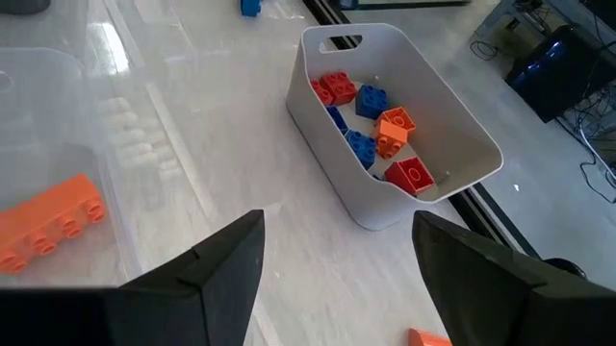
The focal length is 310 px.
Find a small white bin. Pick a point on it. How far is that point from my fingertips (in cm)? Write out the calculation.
Where the fingertips would meet: at (338, 226), depth ≈ 10.9 cm
Small white bin: at (456, 149), depth ≈ 32.7 cm
Forward = object depth - fingertip depth = 32.7 - 10.9 = 21.8 cm
Right of the fingertips ≈ 14.5 cm
Down from the fingertips ≈ -4.3 cm
Straight-line distance = √(forward² + right² + down²) = √(21.8² + 14.5² + (-4.3)²) = 26.5 cm
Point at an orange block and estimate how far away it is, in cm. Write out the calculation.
Pixel: (50, 217)
Edges: (32, 198), (56, 246)
Size in the image = √((56 - 32)² + (246 - 198)²) = 54 px
Actual size ≈ 3.1 cm
Depth = focal length × actual size / size in the image = 310 × 3.1 / 54 = 17.8 cm
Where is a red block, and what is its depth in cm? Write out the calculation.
Pixel: (407, 173)
Edges: (397, 161), (418, 192)
Size in the image = √((418 - 397)² + (192 - 161)²) = 37 px
Actual size ≈ 3.4 cm
Depth = focal length × actual size / size in the image = 310 × 3.4 / 37 = 28.5 cm
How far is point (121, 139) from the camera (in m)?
0.264
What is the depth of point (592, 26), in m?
2.081
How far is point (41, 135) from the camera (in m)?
0.244
